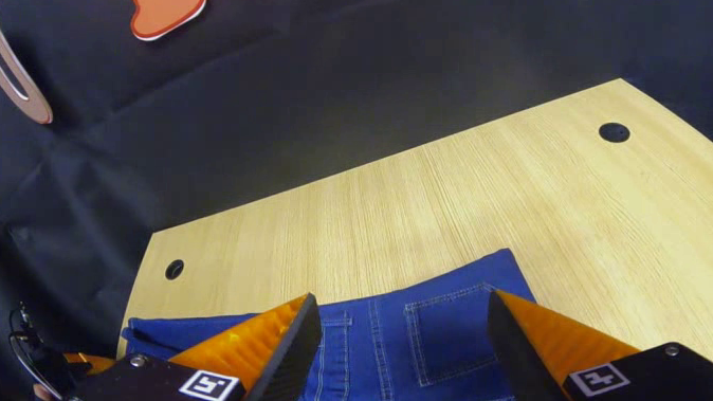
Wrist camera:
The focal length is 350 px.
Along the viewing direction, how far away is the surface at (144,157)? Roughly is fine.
50 cm
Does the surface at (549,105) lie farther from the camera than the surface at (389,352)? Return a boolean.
true
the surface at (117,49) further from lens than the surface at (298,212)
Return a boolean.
false
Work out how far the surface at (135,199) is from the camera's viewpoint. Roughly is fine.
59 cm
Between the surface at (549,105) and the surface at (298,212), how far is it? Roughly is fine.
49 cm
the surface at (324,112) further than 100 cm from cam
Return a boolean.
false
